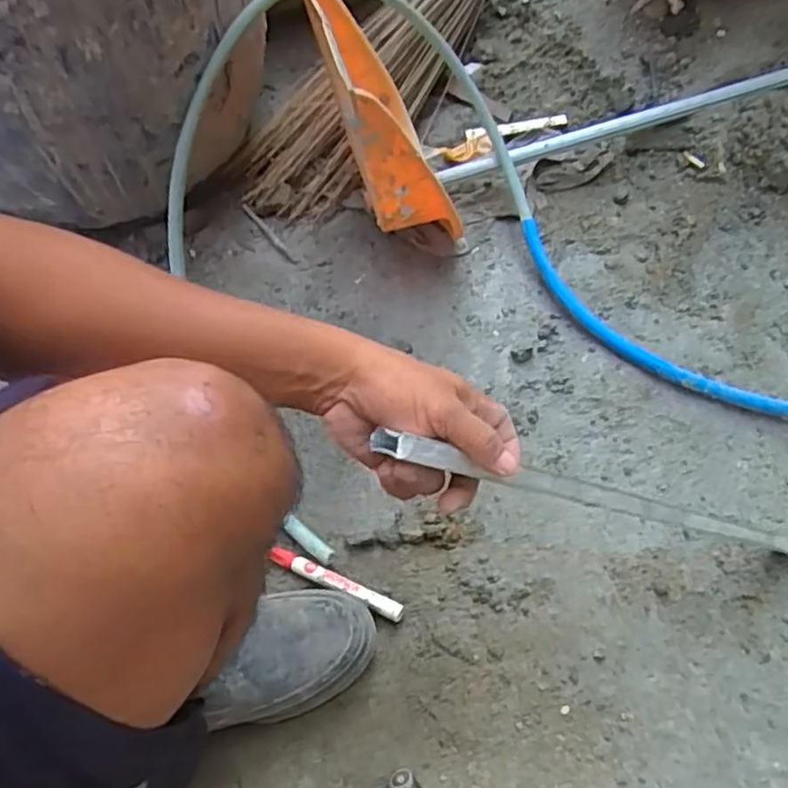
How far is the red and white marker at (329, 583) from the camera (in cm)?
66.4
